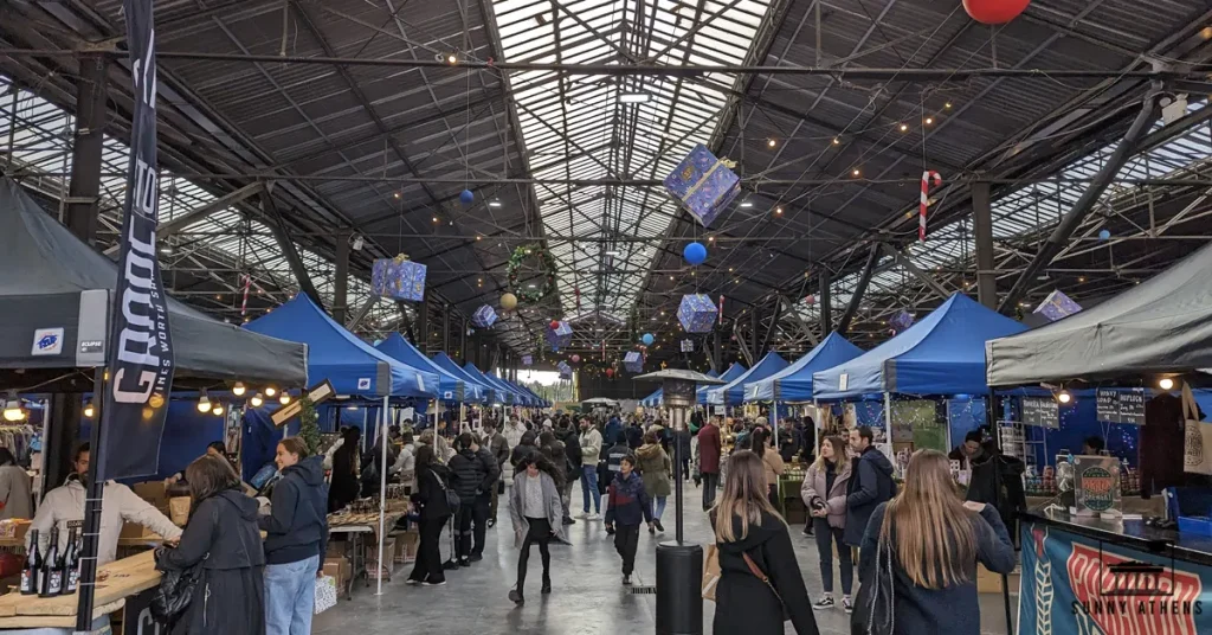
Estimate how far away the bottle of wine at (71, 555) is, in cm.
415.6
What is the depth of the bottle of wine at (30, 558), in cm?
407.4
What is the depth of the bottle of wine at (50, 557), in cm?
402.0
